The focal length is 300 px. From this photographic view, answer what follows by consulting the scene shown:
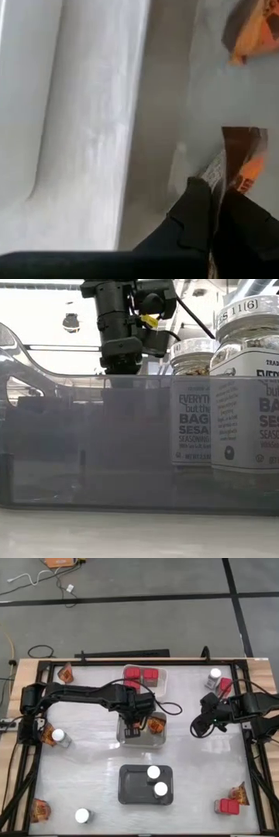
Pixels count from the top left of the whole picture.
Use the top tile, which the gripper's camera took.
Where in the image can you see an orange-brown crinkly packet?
(236,166)

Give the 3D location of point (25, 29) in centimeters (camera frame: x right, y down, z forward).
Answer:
(-5.9, -5.8, 16.5)

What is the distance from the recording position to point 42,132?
214 millimetres

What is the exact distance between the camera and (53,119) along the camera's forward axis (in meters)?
0.214

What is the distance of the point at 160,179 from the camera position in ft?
0.654

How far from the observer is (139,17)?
188mm

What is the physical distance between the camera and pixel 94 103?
0.204 meters

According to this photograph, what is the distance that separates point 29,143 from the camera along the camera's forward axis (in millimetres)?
199

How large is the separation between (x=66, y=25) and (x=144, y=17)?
0.053 m

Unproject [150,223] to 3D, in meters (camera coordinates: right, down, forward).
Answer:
(0.008, 0.058, 0.206)

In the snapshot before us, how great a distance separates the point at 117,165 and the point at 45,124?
57 mm

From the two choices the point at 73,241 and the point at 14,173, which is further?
the point at 73,241

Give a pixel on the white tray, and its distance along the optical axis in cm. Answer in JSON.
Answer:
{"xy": [19, 111], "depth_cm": 17.9}

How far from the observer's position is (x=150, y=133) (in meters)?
0.197

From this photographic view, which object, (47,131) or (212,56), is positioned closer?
(212,56)

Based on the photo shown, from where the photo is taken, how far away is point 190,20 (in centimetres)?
17.9

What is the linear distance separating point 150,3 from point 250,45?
0.087 metres

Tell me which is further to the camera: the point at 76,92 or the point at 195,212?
the point at 76,92

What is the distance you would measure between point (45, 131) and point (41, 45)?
6.0 cm
